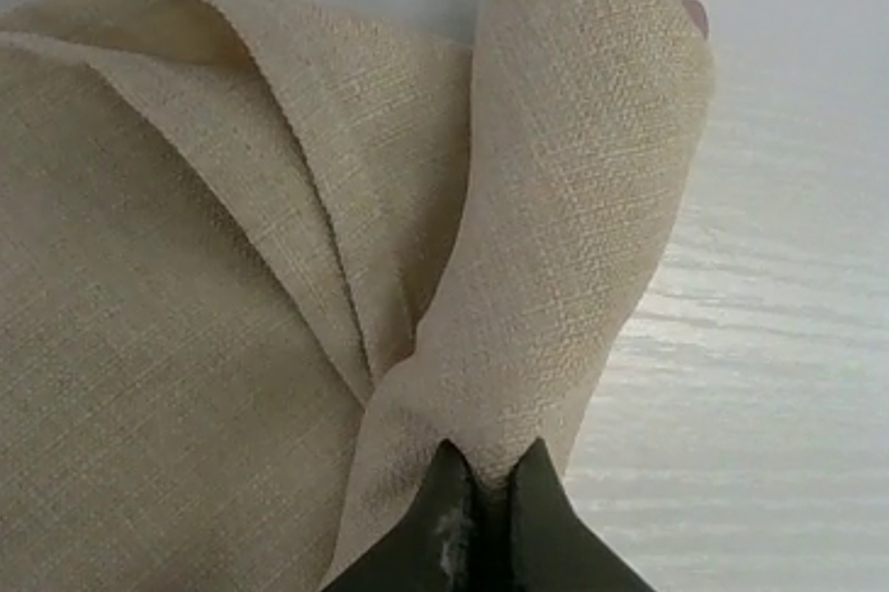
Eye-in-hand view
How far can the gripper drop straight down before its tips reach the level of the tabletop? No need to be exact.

1 inch

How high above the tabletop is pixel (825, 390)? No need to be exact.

0 inches

